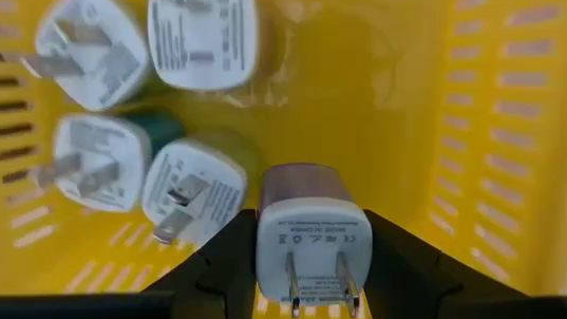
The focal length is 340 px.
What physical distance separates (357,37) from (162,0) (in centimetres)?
6.4

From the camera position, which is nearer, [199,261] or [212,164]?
[199,261]

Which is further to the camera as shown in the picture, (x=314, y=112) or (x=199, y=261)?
(x=314, y=112)

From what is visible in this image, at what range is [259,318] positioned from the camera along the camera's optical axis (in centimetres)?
9.2

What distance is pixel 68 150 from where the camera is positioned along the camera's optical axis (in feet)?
0.34

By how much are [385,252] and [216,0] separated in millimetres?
72

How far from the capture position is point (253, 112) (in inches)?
4.95

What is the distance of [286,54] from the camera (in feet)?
0.39

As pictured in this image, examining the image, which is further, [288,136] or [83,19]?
[288,136]

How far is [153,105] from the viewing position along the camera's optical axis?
0.412 ft

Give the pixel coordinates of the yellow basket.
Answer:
(484,127)

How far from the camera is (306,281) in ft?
0.27

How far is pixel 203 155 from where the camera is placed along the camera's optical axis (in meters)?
0.10

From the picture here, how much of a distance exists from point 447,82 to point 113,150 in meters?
0.11

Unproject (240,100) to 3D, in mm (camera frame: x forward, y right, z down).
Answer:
(125, -16, -21)

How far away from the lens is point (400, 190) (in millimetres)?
129

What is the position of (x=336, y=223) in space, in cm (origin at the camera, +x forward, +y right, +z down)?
(8.0, 1.2, 1.5)

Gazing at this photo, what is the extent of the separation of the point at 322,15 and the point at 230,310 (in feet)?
0.31
